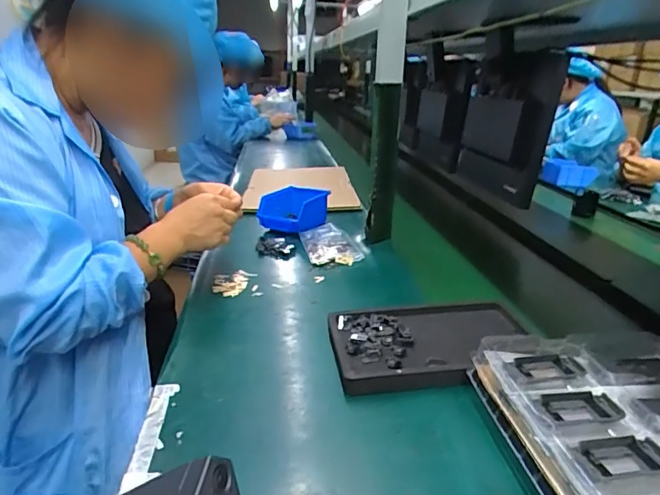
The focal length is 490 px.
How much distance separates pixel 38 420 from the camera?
64.9 centimetres

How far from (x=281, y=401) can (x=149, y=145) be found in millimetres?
643

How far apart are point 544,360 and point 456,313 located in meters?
0.181

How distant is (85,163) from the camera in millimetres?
663

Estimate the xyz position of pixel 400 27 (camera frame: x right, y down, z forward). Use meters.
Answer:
(0.153, -0.479, 1.074)

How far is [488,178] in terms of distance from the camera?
1222 mm

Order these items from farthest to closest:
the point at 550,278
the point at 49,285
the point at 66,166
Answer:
the point at 550,278 → the point at 66,166 → the point at 49,285

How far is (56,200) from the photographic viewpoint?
1.916ft

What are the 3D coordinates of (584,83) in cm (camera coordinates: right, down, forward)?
(118.5, -76.1, 229.5)

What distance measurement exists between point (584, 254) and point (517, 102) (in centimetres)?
47.8

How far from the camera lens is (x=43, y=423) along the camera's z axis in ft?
2.140

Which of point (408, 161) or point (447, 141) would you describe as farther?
point (408, 161)

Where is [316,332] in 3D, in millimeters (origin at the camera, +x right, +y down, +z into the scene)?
(-18, 113, 654)

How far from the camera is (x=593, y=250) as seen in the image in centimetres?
129.2

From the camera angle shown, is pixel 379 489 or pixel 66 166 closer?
pixel 379 489

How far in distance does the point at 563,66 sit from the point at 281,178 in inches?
32.21

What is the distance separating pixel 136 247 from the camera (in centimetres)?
66.2

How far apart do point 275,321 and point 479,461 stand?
0.329 meters

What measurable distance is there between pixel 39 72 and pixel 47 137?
118 millimetres

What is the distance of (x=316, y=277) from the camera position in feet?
2.710

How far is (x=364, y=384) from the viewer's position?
53.0 cm

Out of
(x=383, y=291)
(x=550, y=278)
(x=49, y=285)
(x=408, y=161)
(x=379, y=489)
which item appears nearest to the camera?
(x=379, y=489)

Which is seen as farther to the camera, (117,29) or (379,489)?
(117,29)
